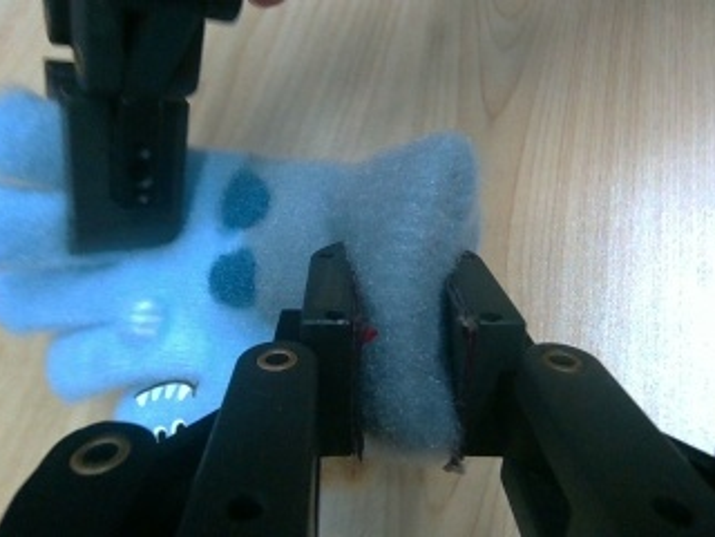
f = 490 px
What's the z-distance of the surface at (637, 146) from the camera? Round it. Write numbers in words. fifteen centimetres
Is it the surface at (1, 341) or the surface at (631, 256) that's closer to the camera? the surface at (631, 256)
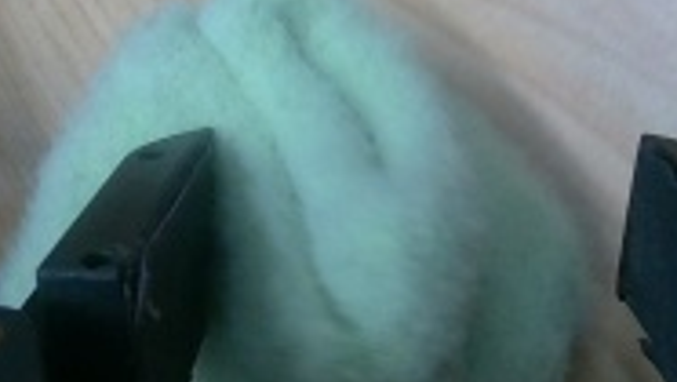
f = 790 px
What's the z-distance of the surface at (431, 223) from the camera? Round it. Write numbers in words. eight centimetres
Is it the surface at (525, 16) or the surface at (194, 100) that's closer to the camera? the surface at (194, 100)
